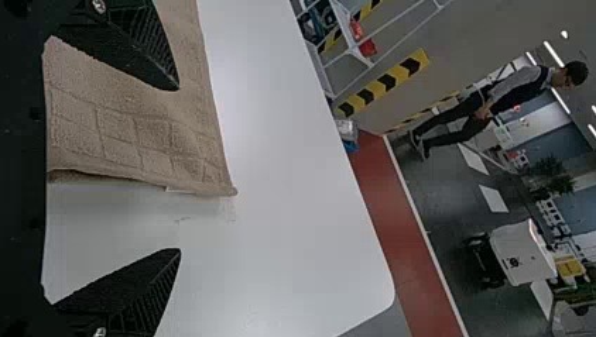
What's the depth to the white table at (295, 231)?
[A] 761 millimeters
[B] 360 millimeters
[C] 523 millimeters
B
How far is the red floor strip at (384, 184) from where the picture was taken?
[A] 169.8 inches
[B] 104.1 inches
B
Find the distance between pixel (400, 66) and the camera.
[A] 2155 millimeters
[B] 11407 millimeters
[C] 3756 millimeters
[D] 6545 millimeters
A
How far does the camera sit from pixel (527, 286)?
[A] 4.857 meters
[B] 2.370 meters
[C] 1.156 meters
A
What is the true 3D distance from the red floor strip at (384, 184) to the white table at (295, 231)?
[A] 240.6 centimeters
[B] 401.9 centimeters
A
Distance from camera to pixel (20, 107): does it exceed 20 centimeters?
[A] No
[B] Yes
A
